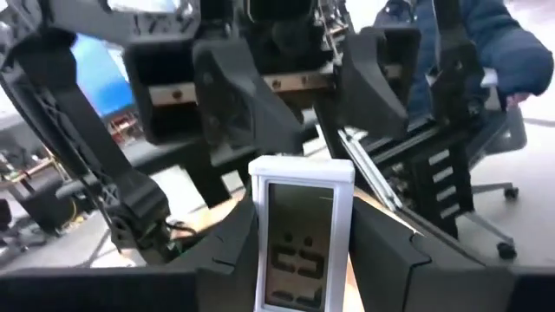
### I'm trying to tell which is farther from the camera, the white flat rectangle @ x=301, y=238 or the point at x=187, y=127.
The point at x=187, y=127.

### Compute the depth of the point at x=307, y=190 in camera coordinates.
3.6 inches.

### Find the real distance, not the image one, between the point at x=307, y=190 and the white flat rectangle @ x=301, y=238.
0.7 inches.

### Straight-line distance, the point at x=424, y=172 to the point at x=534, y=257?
39.2 inches.

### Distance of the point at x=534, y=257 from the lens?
43.0 inches.

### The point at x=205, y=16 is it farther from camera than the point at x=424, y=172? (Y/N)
N.

